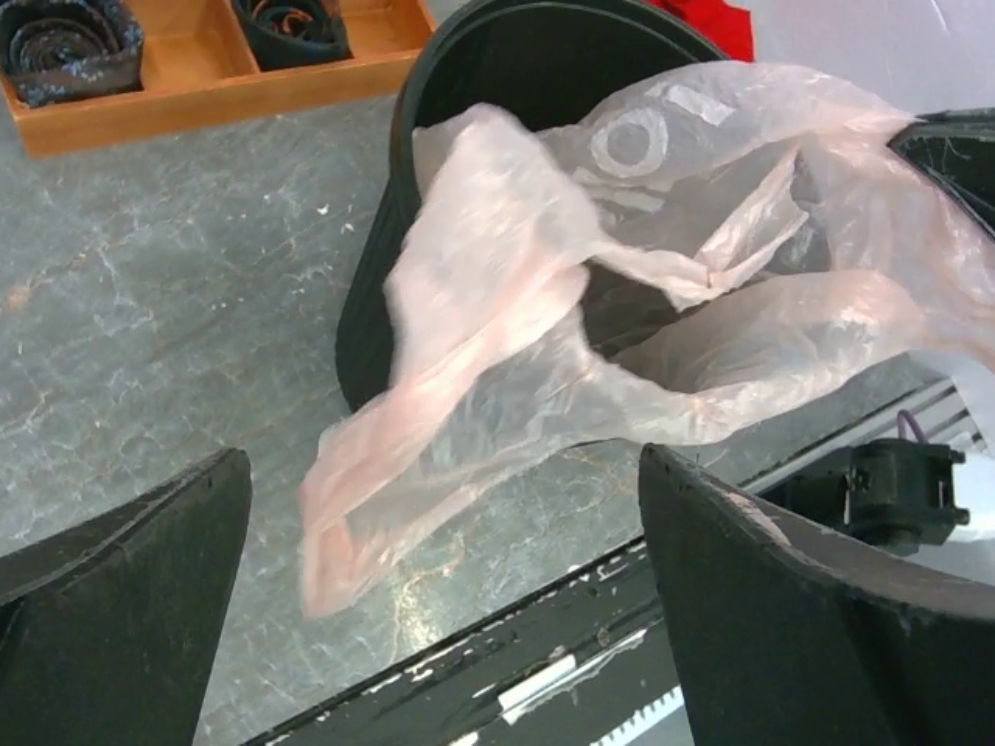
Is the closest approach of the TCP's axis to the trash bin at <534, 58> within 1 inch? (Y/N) N
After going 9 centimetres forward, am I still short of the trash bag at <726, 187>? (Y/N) Y
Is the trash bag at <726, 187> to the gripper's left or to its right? For the trash bag at <726, 187>, it's right.
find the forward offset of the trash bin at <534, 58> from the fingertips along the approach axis 28.6 centimetres along the approach axis.
